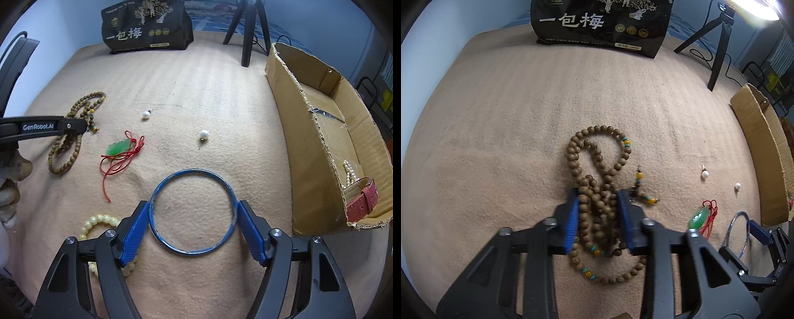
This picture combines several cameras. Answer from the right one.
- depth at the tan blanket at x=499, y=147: 0.127 metres
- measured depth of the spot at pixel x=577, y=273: 0.094 metres
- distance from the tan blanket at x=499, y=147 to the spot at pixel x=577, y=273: 0.135 metres
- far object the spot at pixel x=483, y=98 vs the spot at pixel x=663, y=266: the spot at pixel x=483, y=98
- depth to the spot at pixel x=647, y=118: 0.159 metres
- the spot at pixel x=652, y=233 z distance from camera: 0.068 metres
